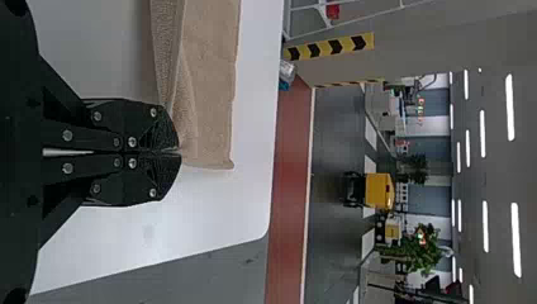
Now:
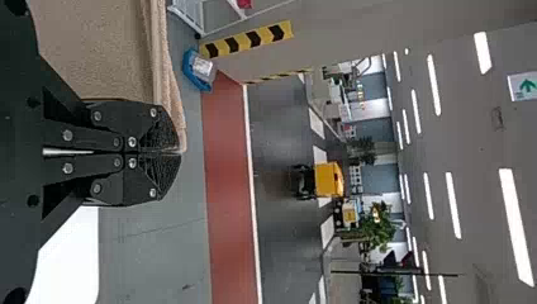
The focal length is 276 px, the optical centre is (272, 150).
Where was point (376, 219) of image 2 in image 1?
[421, 241]
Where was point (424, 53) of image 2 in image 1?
[503, 73]
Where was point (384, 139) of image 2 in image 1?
[439, 159]
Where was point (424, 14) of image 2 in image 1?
[518, 35]
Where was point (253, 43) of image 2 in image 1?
[334, 51]
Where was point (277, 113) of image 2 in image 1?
[337, 118]
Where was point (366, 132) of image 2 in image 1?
[420, 149]
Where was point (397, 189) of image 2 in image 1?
[447, 214]
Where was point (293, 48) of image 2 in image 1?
[370, 59]
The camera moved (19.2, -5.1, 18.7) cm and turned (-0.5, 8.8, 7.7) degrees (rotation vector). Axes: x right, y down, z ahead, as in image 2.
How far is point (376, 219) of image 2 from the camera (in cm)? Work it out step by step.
Same point in image 1: (421, 241)
Lens distortion: small
With the camera's turn undone = (421, 241) rotated by (0.5, -8.8, -7.7) degrees = (380, 216)
Shift in x = 380 - 376 = 4 px, too small to triangulate
Depth ≈ 835.0 cm
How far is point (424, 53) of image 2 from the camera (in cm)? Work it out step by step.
Same point in image 1: (503, 73)
Lens distortion: small
With the camera's turn undone = (503, 73) rotated by (0.5, -8.8, -7.7) degrees = (428, 54)
Shift in x = 428 - 424 = 4 px, too small to triangulate
Depth ≈ 631.4 cm
